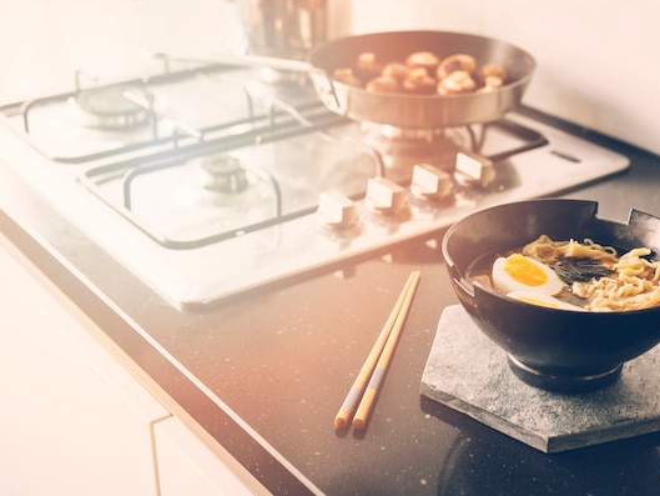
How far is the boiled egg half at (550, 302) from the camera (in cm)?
77.4
